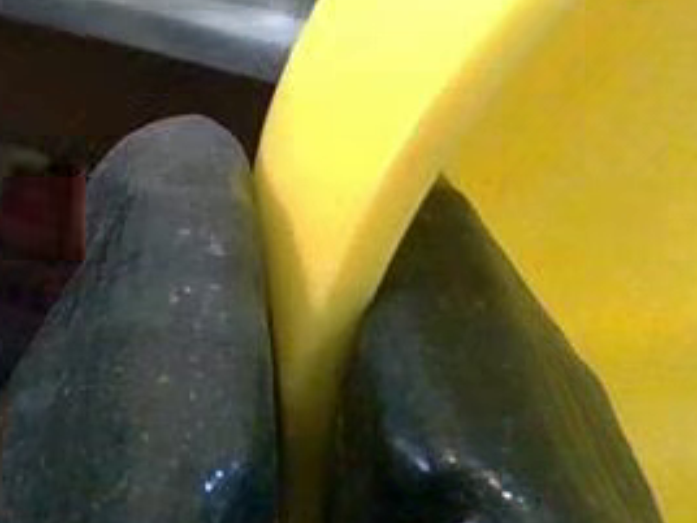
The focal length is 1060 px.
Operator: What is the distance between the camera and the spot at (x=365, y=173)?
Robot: 0.065 metres.
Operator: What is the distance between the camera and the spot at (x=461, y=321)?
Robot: 0.065 metres.
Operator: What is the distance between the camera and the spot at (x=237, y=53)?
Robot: 0.350 metres.
